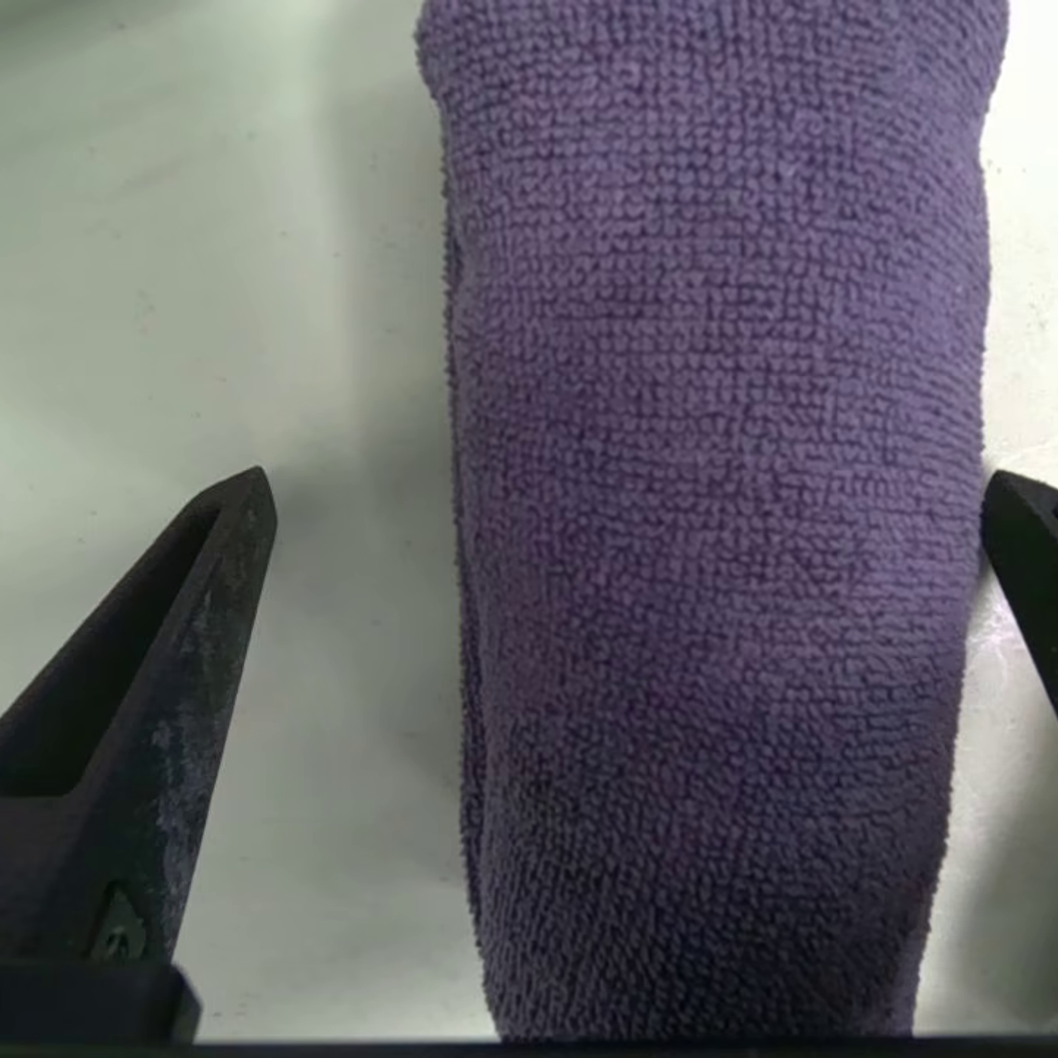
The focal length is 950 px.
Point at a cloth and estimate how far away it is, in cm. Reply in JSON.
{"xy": [714, 200], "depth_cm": 8.0}
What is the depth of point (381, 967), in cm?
13.9
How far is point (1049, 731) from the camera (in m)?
0.133
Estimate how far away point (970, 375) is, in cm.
9.2
